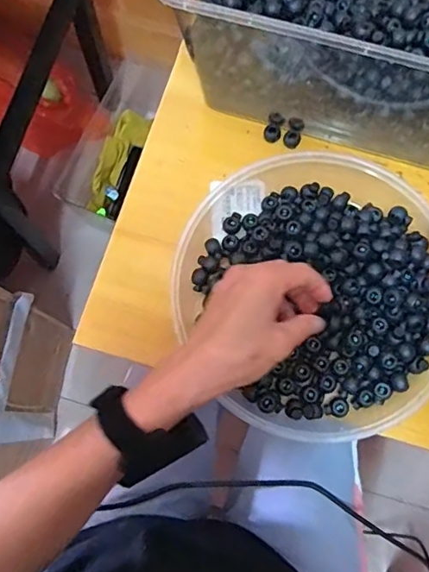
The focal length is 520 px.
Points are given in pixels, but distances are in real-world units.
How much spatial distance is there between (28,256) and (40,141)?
25.5 centimetres

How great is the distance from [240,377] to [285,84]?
242 mm

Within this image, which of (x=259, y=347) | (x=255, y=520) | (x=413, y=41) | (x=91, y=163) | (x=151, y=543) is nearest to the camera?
(x=259, y=347)

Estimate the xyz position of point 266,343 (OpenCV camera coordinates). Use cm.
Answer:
(3.3, 3.7, 32.7)

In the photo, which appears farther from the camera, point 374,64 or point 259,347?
point 374,64

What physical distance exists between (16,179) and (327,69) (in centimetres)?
78.1

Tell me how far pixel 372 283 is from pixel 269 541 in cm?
25.9

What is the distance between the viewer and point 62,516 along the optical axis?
31.7cm

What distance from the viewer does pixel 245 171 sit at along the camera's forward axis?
0.430 m

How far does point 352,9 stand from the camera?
0.462 m

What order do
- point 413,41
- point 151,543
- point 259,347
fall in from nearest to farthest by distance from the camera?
1. point 259,347
2. point 151,543
3. point 413,41

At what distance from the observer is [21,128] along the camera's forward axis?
756 mm

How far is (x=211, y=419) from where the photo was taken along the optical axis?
53.2cm

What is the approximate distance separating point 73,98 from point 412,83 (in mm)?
797

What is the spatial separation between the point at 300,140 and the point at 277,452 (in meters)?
0.299

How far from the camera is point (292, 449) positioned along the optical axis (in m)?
0.495

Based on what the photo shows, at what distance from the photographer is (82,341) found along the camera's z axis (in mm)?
439

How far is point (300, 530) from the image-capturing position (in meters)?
0.477

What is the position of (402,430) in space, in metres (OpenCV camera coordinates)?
(0.152, 0.116, 0.412)

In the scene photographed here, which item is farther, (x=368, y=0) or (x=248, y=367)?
(x=368, y=0)

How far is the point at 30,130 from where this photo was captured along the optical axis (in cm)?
102.6

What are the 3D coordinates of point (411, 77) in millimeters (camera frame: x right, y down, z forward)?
(162, -172, 433)

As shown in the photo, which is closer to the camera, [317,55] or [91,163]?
[317,55]
